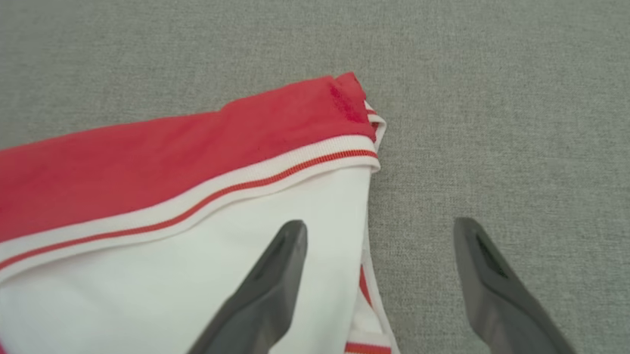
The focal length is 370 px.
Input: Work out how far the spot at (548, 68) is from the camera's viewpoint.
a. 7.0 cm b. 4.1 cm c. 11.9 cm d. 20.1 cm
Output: d
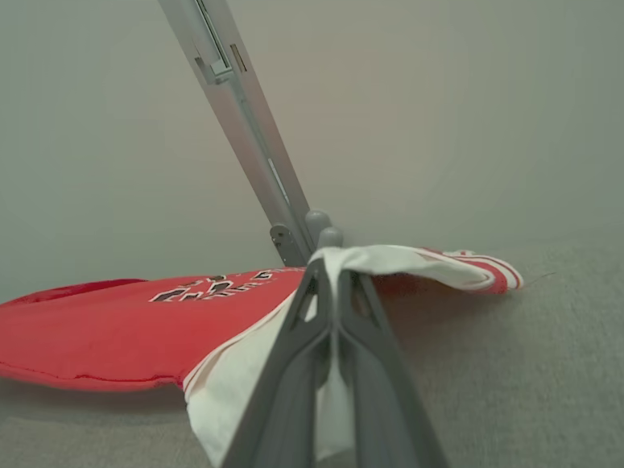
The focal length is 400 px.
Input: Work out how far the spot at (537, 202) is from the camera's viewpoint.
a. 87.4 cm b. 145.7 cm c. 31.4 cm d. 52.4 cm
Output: d
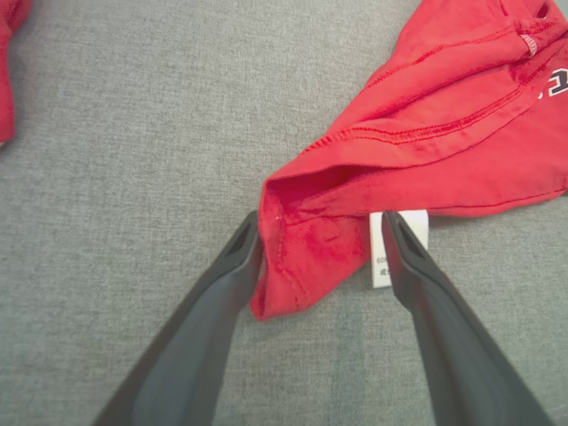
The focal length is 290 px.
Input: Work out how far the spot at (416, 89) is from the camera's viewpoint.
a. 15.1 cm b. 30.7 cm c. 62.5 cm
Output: a
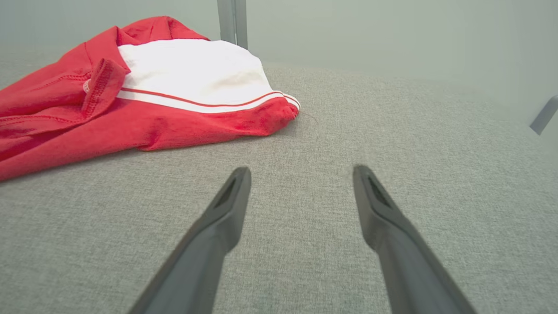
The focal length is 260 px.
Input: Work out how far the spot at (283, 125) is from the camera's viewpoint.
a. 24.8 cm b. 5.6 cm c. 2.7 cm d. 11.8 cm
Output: a
